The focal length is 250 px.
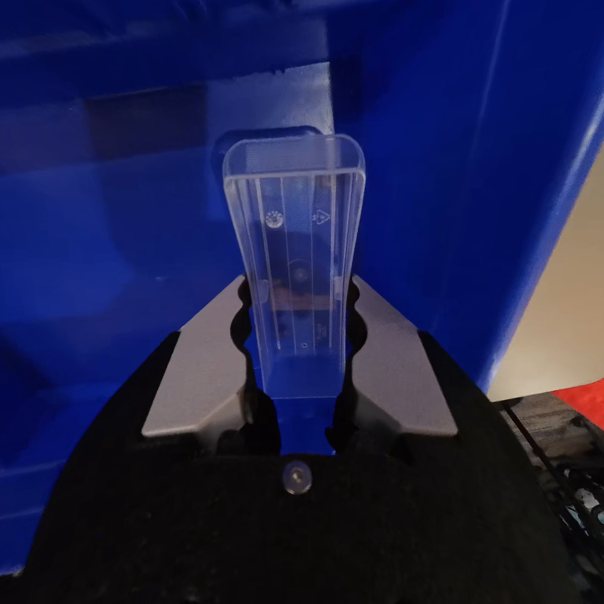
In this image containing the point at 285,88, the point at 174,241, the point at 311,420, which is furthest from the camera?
the point at 311,420

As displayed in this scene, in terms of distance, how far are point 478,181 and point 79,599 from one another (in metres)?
0.12

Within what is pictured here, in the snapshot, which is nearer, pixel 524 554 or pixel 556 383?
pixel 524 554

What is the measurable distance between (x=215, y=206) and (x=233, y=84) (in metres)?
0.06

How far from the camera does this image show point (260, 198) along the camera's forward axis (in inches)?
4.26

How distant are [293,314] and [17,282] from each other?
0.550 ft

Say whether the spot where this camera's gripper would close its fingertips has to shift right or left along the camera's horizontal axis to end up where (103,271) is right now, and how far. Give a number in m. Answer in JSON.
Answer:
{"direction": "left", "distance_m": 0.120}

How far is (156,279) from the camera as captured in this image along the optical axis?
0.530 ft

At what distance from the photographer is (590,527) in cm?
104.2

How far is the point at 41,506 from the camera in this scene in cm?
15.4

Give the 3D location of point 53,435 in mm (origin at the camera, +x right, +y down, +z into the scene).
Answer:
(-185, 100, 189)

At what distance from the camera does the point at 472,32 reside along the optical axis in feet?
0.20

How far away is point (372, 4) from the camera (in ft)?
0.24

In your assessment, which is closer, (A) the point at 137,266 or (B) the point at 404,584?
(B) the point at 404,584

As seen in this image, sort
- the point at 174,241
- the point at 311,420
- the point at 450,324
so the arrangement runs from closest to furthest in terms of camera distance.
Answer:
1. the point at 450,324
2. the point at 174,241
3. the point at 311,420

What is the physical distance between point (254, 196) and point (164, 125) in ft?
0.20

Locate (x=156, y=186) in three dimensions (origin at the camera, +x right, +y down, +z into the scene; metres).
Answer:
(-0.076, -0.060, 0.133)

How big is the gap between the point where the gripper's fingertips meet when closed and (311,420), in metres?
0.10

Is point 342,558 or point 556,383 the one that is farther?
point 556,383

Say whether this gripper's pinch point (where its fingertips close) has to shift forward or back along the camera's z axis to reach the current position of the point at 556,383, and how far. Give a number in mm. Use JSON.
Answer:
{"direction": "forward", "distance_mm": 132}

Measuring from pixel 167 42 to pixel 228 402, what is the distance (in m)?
0.11

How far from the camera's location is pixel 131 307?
0.558 feet

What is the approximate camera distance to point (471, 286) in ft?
0.26

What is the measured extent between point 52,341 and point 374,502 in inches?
9.07

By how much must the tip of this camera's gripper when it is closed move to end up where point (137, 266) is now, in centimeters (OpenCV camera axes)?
(-10.0, -0.6, 0.3)

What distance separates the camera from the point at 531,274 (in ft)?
0.21

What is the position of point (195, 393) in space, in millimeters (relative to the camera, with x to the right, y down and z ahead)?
(-30, 25, 70)
